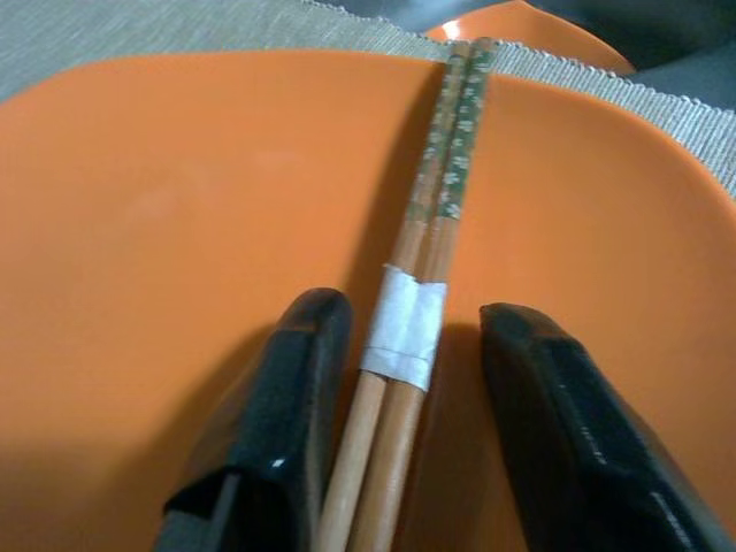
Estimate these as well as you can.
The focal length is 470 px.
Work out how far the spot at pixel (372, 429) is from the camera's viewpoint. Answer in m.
0.087
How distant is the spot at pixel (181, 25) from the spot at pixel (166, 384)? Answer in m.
0.178
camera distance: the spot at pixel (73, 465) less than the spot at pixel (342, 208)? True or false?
True
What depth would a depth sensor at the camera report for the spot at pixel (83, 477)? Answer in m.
0.093
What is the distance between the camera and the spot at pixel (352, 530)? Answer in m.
0.079
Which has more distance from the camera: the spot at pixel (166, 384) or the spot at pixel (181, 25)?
spot at pixel (181, 25)
